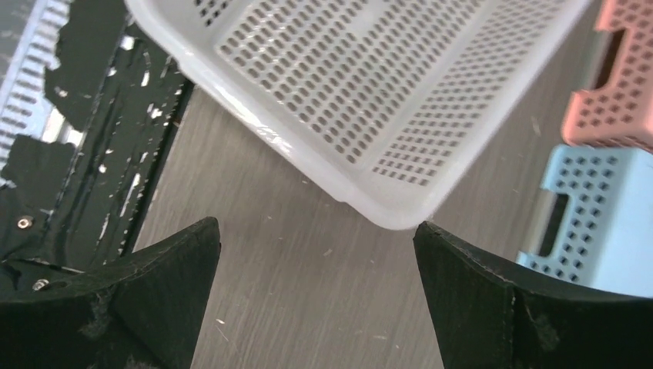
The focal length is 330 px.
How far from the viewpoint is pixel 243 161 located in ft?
1.050

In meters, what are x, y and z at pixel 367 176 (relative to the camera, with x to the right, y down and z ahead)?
(0.046, -0.012, 0.339)

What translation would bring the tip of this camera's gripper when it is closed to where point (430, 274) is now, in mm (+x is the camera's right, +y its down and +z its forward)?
(45, 15, -22)

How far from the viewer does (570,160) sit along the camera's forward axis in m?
0.395

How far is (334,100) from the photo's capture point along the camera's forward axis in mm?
338

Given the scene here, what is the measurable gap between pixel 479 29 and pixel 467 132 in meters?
0.167

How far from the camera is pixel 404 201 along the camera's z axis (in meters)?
0.267

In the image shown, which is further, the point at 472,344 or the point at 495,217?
the point at 495,217

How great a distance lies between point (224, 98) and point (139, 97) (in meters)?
0.129

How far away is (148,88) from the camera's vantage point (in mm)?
297

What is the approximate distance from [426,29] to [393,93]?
0.081 metres

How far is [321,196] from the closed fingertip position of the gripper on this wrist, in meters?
0.191

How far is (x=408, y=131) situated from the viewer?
333mm

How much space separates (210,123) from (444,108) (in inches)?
8.82

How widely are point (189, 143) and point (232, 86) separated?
0.115 m

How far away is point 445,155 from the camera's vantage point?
10.96 inches

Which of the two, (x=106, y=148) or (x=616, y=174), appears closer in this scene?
(x=106, y=148)

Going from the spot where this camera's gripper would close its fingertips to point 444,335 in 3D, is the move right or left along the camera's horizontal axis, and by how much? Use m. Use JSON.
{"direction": "right", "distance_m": 0.045}

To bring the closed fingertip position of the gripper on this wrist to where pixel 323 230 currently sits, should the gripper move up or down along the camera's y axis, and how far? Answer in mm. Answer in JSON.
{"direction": "down", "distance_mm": 25}

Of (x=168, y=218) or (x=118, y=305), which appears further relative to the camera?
(x=168, y=218)

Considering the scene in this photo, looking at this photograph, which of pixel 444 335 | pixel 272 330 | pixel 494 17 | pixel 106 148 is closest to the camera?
pixel 444 335

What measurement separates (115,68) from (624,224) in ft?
1.661

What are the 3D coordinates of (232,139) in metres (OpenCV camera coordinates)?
(-0.085, -0.047, 0.317)

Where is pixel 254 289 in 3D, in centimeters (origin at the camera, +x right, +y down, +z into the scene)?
(-6.7, 9.9, 32.8)

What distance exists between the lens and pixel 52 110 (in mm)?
278

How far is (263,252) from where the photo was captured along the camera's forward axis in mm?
328

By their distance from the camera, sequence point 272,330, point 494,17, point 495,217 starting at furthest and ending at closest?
point 495,217 > point 494,17 > point 272,330
